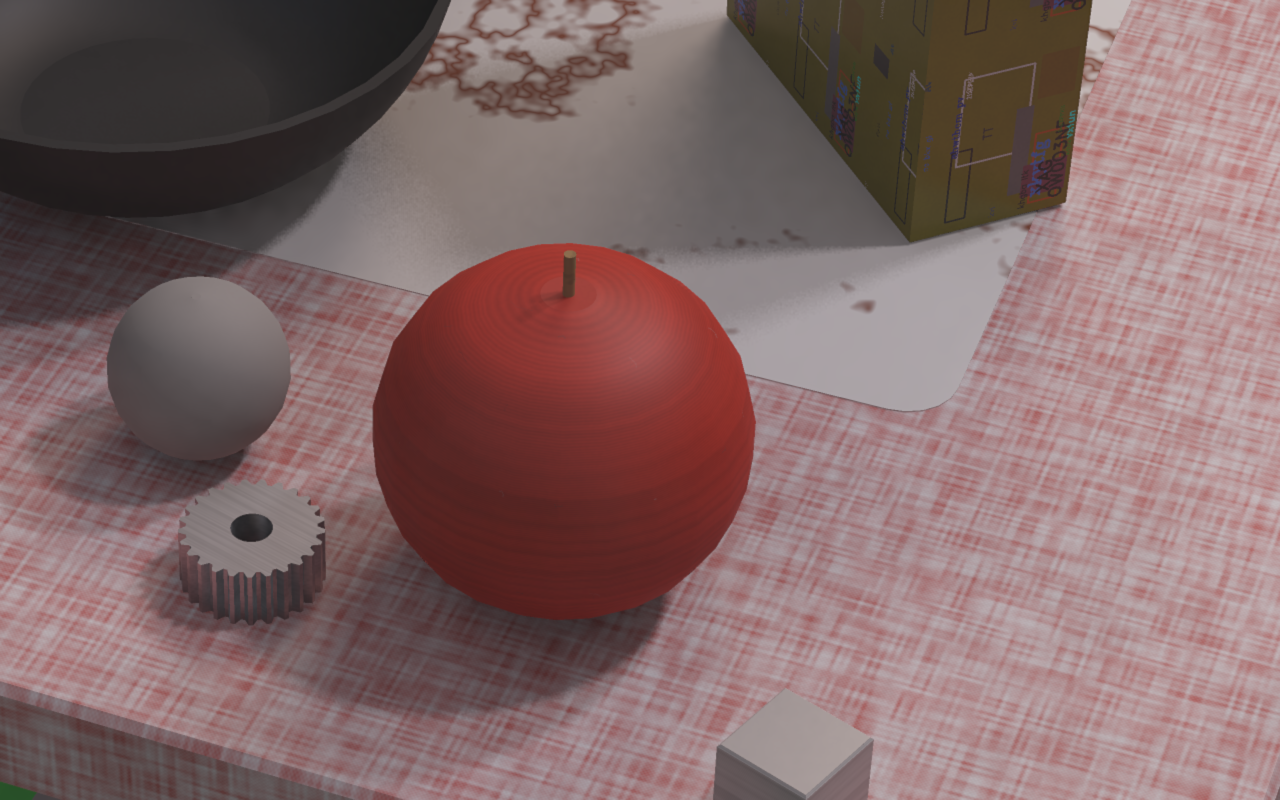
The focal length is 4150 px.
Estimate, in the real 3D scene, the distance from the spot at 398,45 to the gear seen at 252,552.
~6.7 inches
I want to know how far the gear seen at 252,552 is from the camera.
~34.0 inches
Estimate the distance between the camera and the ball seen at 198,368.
~34.7 inches
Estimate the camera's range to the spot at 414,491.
~33.0 inches
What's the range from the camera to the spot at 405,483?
~33.1 inches
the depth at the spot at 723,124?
~39.7 inches
